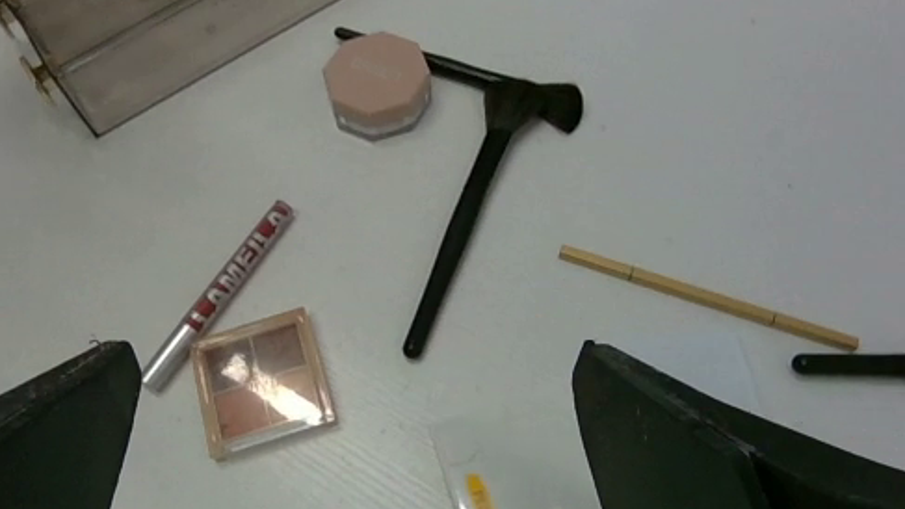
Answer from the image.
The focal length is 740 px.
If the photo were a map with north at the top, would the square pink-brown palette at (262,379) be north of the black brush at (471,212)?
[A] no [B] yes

[A]

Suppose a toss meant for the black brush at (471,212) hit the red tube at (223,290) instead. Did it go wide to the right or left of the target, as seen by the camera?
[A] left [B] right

[A]

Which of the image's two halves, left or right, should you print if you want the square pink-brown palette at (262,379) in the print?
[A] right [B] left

[B]

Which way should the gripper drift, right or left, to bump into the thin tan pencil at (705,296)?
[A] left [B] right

[B]

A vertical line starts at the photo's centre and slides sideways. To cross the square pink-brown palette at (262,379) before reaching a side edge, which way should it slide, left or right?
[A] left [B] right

[A]

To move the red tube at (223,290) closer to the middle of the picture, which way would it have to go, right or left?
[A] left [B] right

[B]

